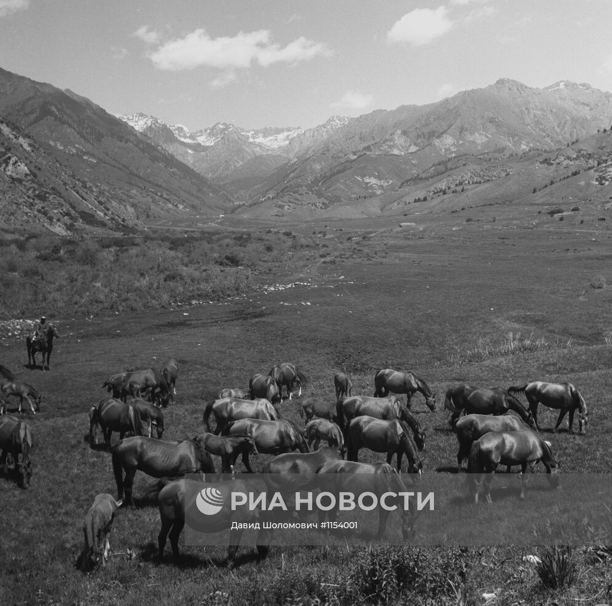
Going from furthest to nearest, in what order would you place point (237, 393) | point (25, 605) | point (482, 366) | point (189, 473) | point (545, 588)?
point (482, 366)
point (237, 393)
point (189, 473)
point (25, 605)
point (545, 588)

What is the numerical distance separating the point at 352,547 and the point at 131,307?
4435 centimetres

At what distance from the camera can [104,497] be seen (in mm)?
11582

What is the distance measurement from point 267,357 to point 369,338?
9316 mm

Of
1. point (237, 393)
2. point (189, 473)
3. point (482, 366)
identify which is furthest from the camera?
point (482, 366)

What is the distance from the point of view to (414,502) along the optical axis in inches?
476

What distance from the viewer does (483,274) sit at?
2826 inches

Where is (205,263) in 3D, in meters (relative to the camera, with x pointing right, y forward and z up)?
(-16.40, 78.96, 6.47)

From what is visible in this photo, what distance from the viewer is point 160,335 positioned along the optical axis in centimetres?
4155

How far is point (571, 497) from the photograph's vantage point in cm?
1235

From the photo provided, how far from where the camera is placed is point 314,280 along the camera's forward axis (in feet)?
225

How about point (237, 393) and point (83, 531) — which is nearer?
point (83, 531)

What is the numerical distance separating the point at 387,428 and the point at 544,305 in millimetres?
41409

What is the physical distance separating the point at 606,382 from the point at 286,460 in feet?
63.0

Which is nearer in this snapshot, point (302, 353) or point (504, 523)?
point (504, 523)

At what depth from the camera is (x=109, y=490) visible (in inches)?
580

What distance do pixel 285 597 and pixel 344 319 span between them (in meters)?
38.4

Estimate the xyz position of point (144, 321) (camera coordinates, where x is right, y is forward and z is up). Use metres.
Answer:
(-15.43, 46.23, -1.81)

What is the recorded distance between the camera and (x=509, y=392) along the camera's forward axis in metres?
19.2

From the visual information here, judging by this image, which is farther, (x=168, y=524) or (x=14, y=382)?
(x=14, y=382)

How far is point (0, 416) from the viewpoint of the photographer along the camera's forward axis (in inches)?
635

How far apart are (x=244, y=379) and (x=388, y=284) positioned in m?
37.1

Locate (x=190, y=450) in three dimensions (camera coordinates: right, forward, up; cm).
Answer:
(-323, 1357, -414)
